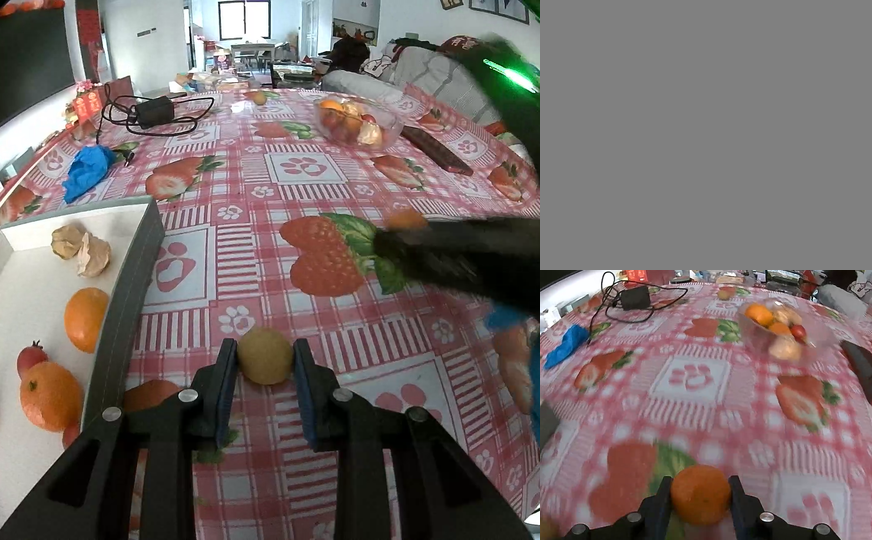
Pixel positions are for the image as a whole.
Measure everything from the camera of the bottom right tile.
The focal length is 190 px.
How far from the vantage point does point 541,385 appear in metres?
0.217

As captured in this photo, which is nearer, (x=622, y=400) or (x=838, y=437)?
(x=838, y=437)

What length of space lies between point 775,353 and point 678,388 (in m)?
0.111

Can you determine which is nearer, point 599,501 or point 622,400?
point 599,501

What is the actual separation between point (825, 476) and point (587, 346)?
1.226ft

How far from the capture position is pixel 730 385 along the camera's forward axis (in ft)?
0.616

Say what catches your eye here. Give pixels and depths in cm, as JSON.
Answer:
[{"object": "orange", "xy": [700, 494], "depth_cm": 8.7}]

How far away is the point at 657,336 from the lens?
0.262 metres

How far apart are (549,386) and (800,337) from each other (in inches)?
13.94

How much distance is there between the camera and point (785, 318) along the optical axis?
0.215 metres

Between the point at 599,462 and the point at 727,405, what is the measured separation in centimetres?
12.2

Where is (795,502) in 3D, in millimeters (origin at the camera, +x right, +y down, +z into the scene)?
(64, 66, 110)

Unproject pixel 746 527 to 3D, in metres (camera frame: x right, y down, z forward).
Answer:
(0.018, 0.051, 0.067)

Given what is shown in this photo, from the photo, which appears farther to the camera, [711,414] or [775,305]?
[775,305]

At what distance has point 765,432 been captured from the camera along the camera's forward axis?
0.150 m

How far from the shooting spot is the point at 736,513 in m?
0.082

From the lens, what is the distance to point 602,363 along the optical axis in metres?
0.229

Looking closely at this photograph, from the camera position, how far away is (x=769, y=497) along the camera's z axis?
0.373 ft
